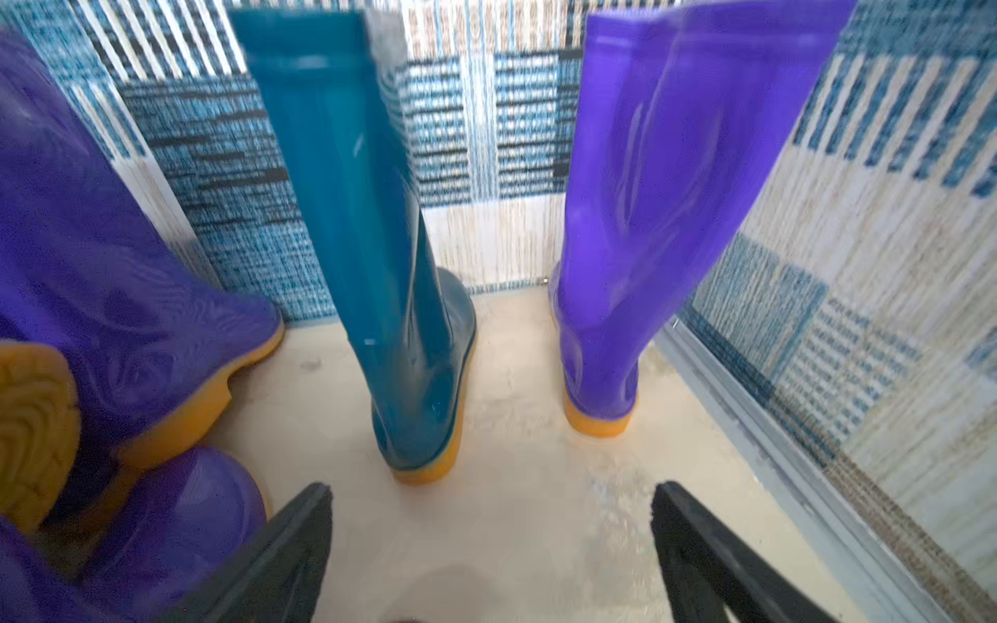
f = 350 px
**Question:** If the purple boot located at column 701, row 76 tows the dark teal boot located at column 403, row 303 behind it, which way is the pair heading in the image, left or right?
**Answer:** right

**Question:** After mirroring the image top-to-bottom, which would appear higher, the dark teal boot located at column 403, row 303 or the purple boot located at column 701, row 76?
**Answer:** the dark teal boot

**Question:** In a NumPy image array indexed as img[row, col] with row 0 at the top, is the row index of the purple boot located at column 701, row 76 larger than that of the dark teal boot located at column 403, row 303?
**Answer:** no

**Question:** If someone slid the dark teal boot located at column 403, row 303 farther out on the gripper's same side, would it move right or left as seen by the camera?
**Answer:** left

